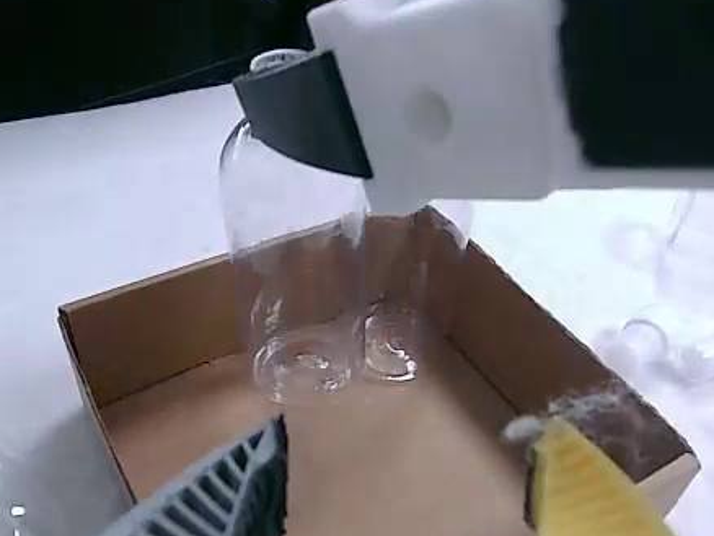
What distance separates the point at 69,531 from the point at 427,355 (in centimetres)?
16.0

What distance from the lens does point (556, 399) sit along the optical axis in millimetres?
284

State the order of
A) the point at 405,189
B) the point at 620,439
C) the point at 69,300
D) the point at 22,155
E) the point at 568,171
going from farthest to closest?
the point at 22,155 > the point at 69,300 > the point at 620,439 > the point at 405,189 > the point at 568,171

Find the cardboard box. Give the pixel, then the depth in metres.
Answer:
(154, 325), 0.284 metres

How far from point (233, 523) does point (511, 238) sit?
321mm

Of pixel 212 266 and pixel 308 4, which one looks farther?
pixel 308 4

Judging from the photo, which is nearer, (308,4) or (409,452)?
(409,452)

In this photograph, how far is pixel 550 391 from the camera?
0.937ft

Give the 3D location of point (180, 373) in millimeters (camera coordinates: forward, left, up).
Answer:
(306, 74, -45)

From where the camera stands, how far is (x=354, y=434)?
0.955ft

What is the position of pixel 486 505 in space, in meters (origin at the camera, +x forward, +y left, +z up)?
(0.271, -0.048, -0.088)

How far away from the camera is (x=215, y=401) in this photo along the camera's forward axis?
0.975ft

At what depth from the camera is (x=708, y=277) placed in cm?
38.5

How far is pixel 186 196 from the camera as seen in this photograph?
15.95 inches

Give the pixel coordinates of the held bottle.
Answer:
[287, 251]

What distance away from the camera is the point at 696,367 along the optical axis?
12.83 inches

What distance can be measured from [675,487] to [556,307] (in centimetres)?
13.4

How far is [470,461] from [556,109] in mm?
210

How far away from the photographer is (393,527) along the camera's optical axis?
262 mm
